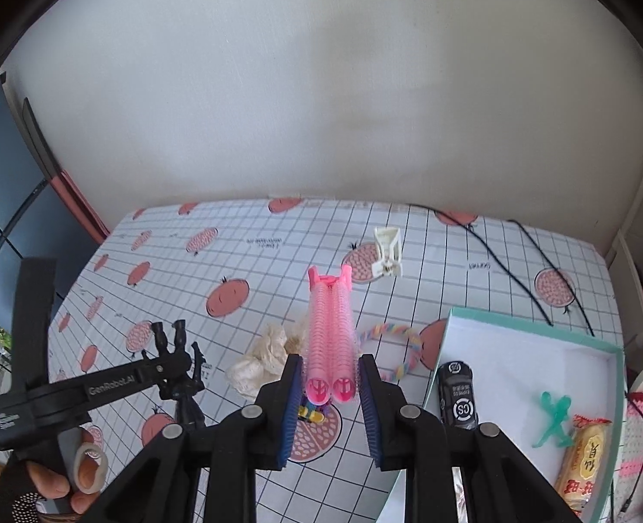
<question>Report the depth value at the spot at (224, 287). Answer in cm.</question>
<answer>approx. 37.5 cm</answer>
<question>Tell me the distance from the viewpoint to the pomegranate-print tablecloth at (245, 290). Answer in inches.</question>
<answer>approx. 14.2 in</answer>
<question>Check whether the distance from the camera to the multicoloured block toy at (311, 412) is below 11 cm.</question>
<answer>no</answer>
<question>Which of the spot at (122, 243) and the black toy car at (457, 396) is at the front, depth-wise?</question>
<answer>the black toy car at (457, 396)</answer>
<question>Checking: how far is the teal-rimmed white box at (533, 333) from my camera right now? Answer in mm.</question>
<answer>approx. 199 mm</answer>
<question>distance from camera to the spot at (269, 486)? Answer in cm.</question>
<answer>approx. 18.2 cm</answer>
